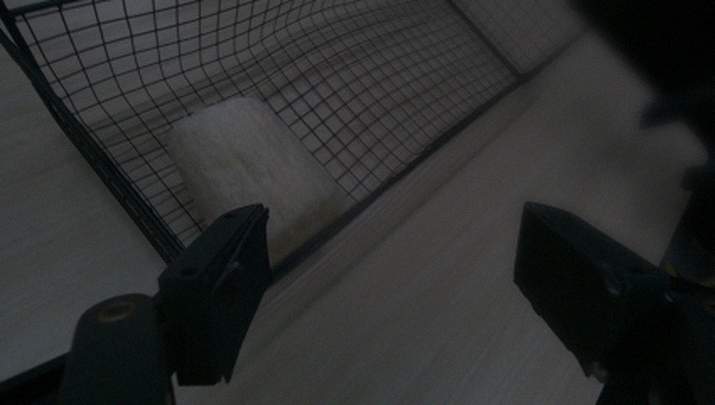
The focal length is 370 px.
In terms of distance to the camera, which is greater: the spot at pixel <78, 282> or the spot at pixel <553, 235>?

The spot at pixel <78, 282>

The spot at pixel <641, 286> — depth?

2.5 inches

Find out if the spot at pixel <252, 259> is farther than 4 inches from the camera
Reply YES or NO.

NO

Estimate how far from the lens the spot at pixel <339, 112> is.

11.0 inches

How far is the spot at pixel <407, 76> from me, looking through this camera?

12.6 inches

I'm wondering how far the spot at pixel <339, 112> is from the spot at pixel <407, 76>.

3.2 inches

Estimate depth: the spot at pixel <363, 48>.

12.3 inches

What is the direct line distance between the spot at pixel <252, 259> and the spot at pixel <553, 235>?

2.7 inches

